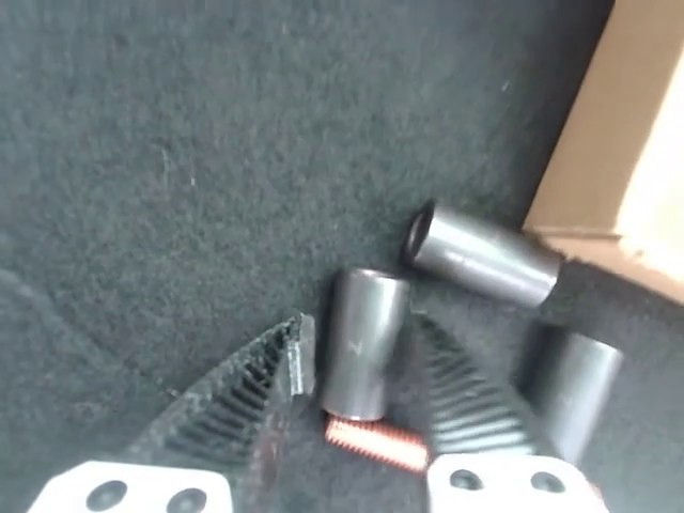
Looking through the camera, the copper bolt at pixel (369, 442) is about 13.3cm away.
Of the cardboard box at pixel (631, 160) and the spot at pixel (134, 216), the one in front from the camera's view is the cardboard box at pixel (631, 160).
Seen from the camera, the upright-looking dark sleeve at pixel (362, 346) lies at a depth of 12.4cm.
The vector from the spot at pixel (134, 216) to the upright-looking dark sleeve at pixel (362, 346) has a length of 7.4cm.
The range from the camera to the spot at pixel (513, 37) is 14.2cm.
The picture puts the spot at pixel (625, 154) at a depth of 10.7cm.
